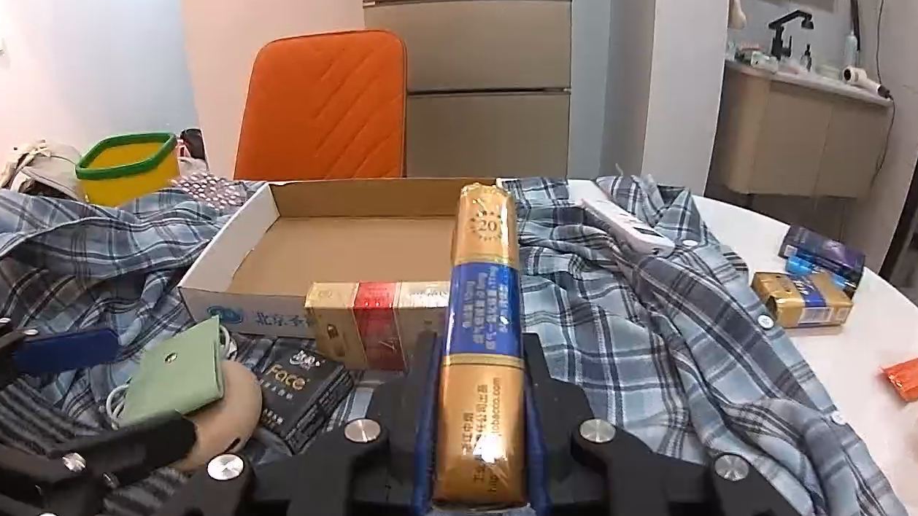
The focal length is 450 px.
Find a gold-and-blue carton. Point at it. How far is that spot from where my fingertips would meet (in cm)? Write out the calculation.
Where the fingertips would meet: pixel (475, 354), depth ≈ 12.9 cm
Gold-and-blue carton: pixel (482, 369), depth ≈ 9.3 cm
Forward = object depth - fingertip depth = 9.3 - 12.9 = -3.6 cm
Right of the fingertips ≈ 0.1 cm
Down from the fingertips ≈ -0.7 cm
Total distance = sqrt(forward^2 + right^2 + down^2) = sqrt((-3.6)^2 + 0.1^2 + (-0.7)^2) = 3.7 cm
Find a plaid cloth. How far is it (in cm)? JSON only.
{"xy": [665, 343], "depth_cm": 27.4}
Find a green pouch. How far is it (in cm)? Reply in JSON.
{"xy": [179, 376], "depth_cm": 20.6}
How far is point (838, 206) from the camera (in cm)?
155.1
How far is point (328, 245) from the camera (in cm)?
40.2
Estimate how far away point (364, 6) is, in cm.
100.3
